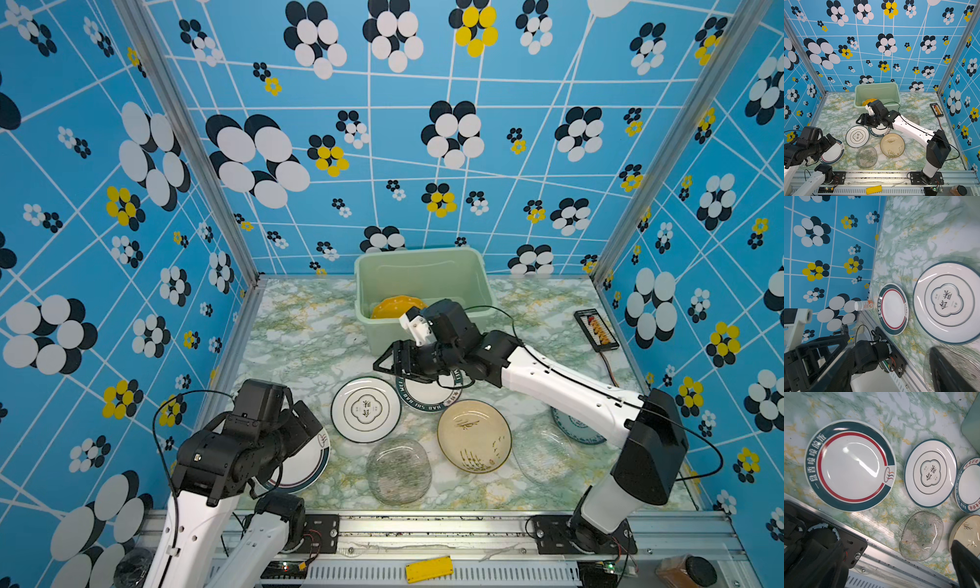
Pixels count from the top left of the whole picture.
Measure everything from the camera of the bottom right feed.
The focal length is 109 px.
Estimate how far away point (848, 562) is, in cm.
26.7
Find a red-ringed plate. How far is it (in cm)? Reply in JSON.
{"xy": [850, 464], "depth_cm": 24.7}
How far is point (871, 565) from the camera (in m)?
0.297
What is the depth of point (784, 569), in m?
0.113
